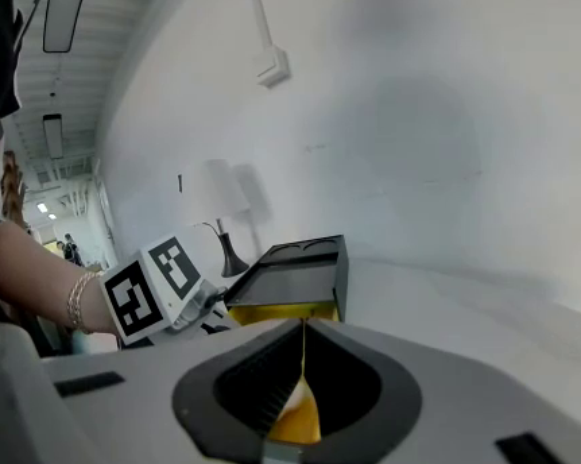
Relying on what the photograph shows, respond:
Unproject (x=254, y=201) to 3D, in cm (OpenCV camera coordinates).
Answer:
(-12.8, -10.6, 70.1)

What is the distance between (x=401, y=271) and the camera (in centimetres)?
41.1

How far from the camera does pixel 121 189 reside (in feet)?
5.609

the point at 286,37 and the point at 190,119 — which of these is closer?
the point at 286,37

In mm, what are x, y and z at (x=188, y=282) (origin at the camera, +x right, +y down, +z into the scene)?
(-98, 49, 184)

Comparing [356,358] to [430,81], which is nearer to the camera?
[356,358]

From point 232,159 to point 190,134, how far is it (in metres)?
0.303

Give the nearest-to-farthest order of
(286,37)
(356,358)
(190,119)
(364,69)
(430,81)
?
(356,358) → (430,81) → (364,69) → (286,37) → (190,119)

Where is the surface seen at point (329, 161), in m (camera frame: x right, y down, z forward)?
(0.101, -0.186, 0.502)

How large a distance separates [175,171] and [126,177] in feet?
3.527

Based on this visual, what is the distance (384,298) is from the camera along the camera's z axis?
34.3 cm

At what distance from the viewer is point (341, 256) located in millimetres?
406

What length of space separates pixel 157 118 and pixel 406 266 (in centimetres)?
136.3

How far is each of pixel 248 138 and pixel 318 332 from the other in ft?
2.160

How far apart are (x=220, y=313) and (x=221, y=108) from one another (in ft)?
2.309

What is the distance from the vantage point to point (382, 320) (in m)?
0.294

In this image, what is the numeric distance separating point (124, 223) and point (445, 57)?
282.5cm

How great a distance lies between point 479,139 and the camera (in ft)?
0.955

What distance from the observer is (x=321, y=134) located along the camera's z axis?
1.601 ft

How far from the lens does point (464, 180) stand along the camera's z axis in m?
0.336

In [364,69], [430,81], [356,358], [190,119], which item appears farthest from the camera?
[190,119]

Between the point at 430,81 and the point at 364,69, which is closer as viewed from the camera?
the point at 430,81

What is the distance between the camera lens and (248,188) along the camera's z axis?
2.281 ft
